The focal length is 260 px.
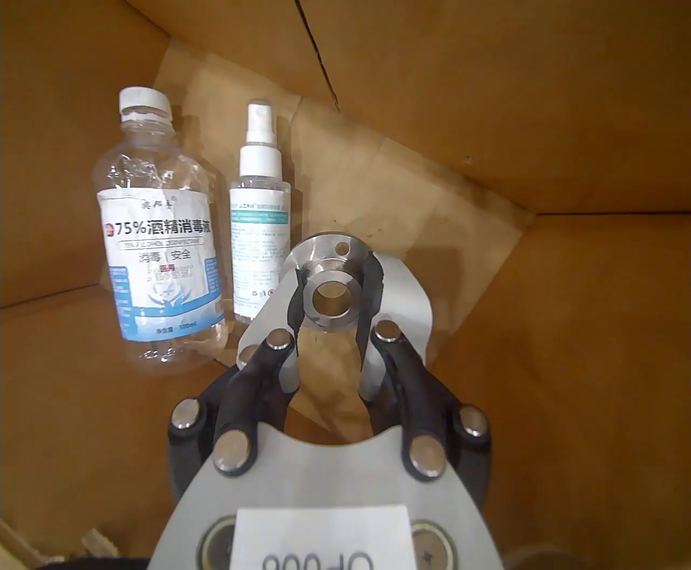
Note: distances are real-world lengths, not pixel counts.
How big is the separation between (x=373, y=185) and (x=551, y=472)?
6.37 inches

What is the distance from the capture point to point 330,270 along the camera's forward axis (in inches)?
5.22

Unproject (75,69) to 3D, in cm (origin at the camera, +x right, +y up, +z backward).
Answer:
(-15.5, 12.4, -13.5)

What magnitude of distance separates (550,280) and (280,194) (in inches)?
6.03

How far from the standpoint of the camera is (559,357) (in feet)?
0.304

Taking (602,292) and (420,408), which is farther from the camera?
(602,292)

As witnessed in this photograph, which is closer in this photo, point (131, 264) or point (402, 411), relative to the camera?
point (402, 411)

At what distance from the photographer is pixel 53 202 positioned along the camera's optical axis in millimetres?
164

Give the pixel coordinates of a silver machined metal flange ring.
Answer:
(324, 257)

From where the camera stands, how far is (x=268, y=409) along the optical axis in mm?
72

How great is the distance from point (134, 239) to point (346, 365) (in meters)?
0.165

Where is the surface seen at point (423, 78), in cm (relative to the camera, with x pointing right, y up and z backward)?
(2.8, 6.5, -8.1)

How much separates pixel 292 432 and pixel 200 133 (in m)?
0.239

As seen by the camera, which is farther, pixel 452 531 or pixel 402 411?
pixel 402 411

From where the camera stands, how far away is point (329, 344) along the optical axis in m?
0.202

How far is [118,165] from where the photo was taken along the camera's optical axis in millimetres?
142

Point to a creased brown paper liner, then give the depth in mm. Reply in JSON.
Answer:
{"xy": [432, 216], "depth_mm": 168}

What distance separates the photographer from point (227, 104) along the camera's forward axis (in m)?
0.177

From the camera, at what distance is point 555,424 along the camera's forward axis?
3.20 inches
